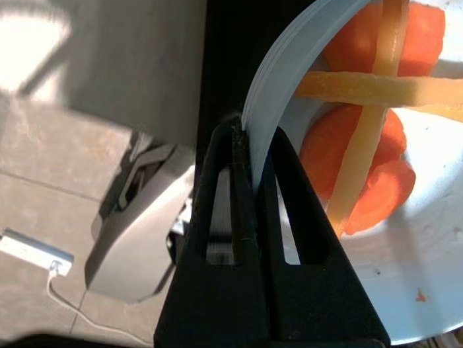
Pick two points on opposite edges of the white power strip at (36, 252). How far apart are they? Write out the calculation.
Actual span ≈ 20.9 cm
Edge pixels: (1, 238), (70, 266)
Span in the image = √((70 - 1)² + (266 - 238)²) = 74 px
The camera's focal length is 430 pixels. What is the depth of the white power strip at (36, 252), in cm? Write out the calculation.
Distance = focal length · actual span / span in the image = 430 · 20.9 / 74 = 121.4 cm
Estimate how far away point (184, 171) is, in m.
0.907
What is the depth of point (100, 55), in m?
0.222
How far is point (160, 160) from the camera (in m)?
0.994
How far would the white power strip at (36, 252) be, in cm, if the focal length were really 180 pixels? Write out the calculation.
Distance = focal length · actual span / span in the image = 180 · 20.9 / 74 = 50.8 cm
